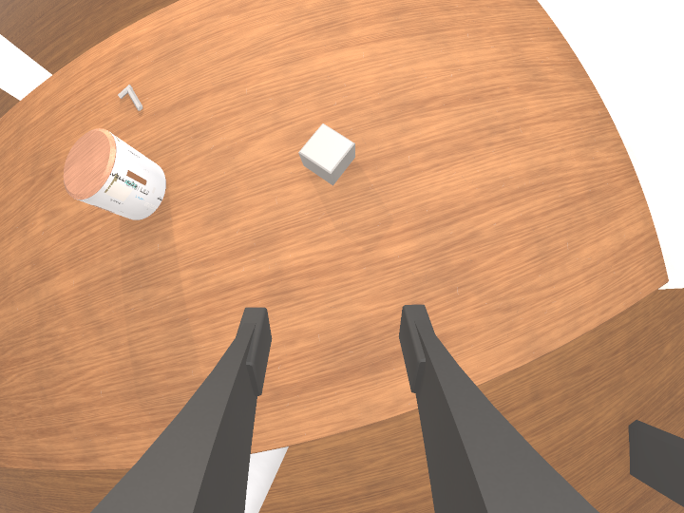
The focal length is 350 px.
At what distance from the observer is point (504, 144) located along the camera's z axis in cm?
36.2

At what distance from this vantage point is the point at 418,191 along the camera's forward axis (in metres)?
0.359

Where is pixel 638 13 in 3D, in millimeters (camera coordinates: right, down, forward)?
(352, -288, 230)

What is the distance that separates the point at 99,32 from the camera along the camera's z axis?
129.3 cm

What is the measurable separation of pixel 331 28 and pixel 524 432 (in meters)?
1.310

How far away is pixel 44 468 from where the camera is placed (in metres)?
0.336

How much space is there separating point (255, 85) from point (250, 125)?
5.8 centimetres

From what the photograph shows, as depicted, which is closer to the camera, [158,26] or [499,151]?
[499,151]

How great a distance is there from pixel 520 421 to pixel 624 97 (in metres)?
1.094

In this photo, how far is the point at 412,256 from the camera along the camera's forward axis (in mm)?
352

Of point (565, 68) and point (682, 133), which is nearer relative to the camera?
point (682, 133)

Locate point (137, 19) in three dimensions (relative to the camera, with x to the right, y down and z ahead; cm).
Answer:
(-105.8, -122.4, 128.3)

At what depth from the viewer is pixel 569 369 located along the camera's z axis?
1037 mm

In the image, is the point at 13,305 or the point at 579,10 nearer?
the point at 579,10

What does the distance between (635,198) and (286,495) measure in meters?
1.298

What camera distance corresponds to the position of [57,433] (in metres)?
0.342

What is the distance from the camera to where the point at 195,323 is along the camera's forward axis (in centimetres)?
35.3
